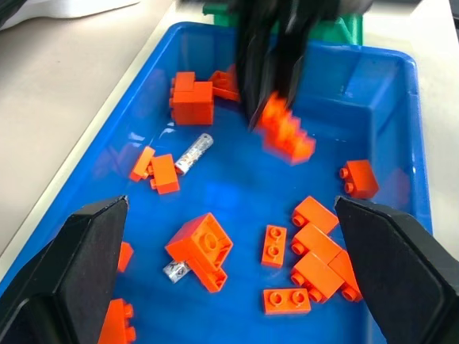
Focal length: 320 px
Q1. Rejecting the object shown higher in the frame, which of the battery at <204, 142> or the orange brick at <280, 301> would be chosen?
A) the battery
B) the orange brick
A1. B

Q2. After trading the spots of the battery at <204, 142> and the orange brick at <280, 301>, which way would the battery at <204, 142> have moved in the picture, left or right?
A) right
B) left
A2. A

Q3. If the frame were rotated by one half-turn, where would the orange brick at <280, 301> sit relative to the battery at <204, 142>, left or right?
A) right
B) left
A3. B

